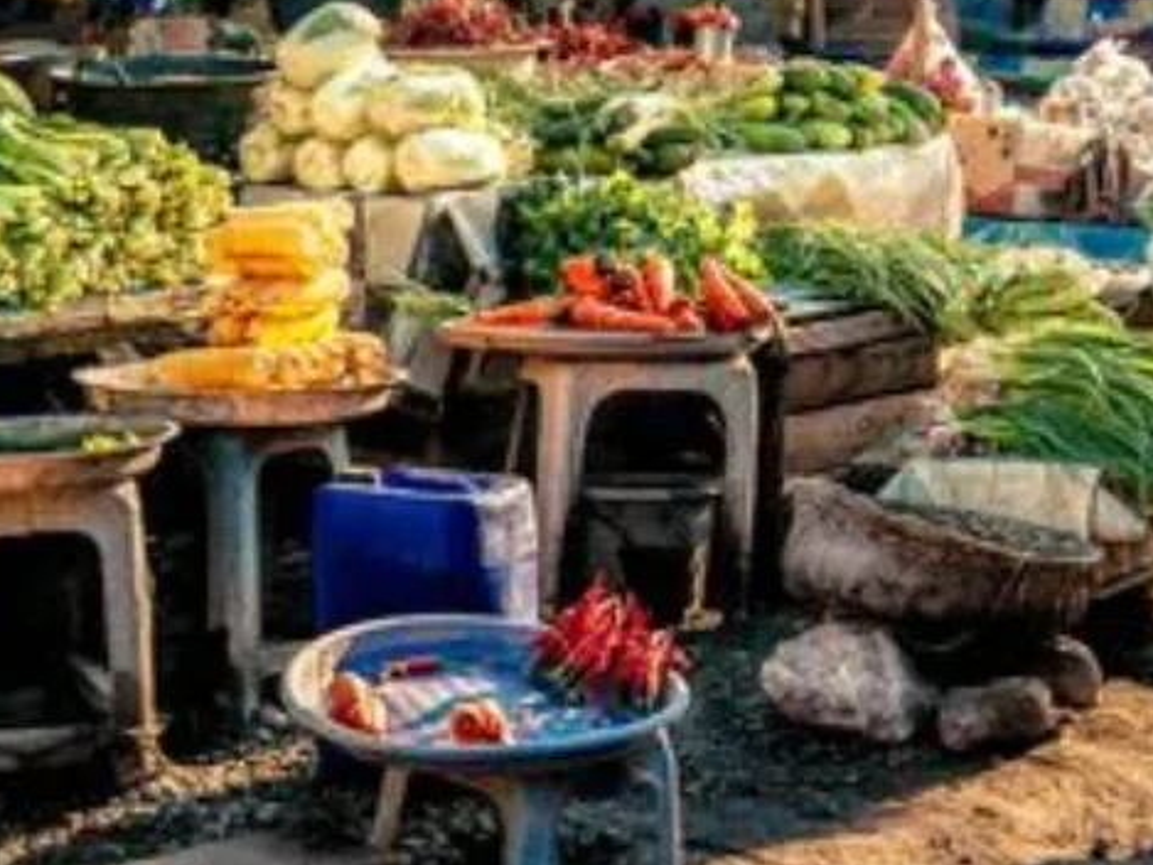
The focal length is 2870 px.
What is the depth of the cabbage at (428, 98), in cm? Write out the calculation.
Endpoints: (367, 109), (485, 93)
Physical size ≈ 30.6 cm
Size in pixels = √((485 − 367)² + (109 − 93)²) = 119 px
Depth = focal length × physical size / size in pixels = 2870 × 30.6 / 119 = 738.0 cm
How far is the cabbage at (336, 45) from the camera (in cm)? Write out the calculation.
Endpoints: (274, 72), (383, 22)
Physical size ≈ 31.0 cm
Size in pixels = √((383 − 274)² + (72 − 22)²) = 120 px
Depth = focal length × physical size / size in pixels = 2870 × 31.0 / 120 = 741.4 cm
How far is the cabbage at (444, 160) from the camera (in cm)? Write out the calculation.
Endpoints: (392, 164), (509, 154)
Physical size ≈ 30.3 cm
Size in pixels = √((509 − 392)² + (164 − 154)²) = 117 px
Depth = focal length × physical size / size in pixels = 2870 × 30.3 / 117 = 743.3 cm
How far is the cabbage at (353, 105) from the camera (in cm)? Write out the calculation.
Endpoints: (311, 134), (394, 64)
Physical size ≈ 27.8 cm
Size in pixels = √((394 − 311)² + (134 − 64)²) = 109 px
Depth = focal length × physical size / size in pixels = 2870 × 27.8 / 109 = 732.0 cm
